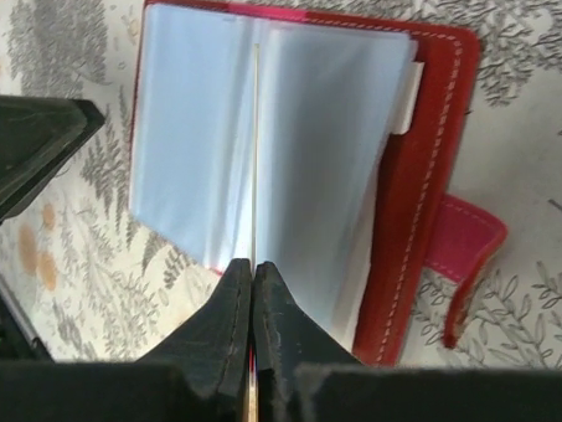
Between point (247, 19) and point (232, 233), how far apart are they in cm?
7.6

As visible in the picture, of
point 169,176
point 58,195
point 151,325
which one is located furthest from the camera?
point 58,195

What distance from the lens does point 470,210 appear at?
0.464 ft

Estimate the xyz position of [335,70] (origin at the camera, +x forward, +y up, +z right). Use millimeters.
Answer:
(156, 41, 16)

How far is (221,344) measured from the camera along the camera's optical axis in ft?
0.286

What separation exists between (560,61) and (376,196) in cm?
5.7

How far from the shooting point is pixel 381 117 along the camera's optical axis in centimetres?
14.8

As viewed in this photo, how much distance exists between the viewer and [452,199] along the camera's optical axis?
0.144m

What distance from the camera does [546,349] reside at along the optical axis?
132mm

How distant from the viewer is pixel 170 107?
0.711 feet

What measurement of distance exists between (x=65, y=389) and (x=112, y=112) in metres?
0.262

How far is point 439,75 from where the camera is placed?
0.468ft

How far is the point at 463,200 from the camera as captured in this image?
143 millimetres

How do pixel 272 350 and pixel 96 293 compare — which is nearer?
pixel 272 350

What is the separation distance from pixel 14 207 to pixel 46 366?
23.3 cm

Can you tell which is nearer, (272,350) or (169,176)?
(272,350)

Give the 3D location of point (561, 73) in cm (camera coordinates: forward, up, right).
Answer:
(12.3, 3.1, 6.3)

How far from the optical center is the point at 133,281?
0.277 m

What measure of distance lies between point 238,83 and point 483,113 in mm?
85

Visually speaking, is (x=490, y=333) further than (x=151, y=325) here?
No

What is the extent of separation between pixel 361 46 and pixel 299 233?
59 mm

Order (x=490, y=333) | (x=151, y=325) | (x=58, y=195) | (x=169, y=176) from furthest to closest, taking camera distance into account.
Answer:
1. (x=58, y=195)
2. (x=151, y=325)
3. (x=169, y=176)
4. (x=490, y=333)

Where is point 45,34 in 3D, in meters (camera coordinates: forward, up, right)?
(0.329, 0.111, -0.148)
